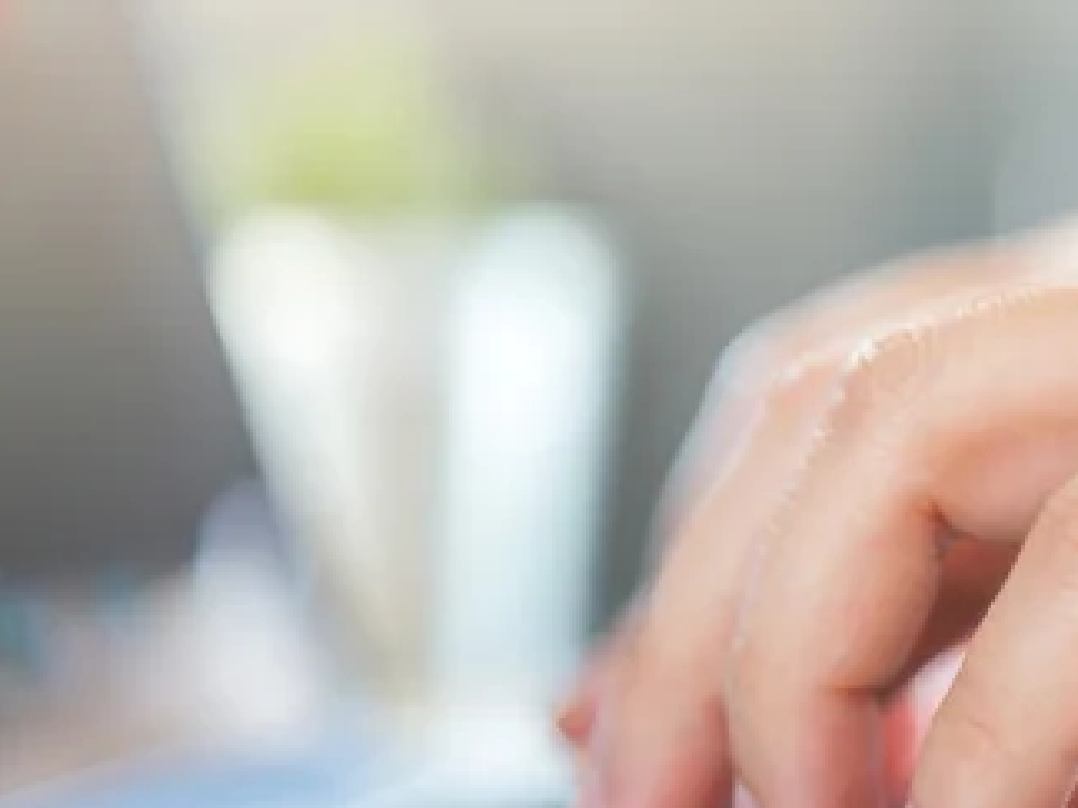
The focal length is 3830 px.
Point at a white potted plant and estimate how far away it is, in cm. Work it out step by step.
Pixel: (420, 370)
Edge pixels: (334, 51), (514, 703)
Apparent size = √((514 − 334)² + (703 − 51)²) = 676 px
Actual size ≈ 16.2 cm
Depth = focal length × actual size ÷ apparent size = 3830 × 16.2 ÷ 676 = 91.8 cm
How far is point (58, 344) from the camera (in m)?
0.528
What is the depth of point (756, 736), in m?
0.327
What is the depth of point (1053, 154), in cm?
117.4
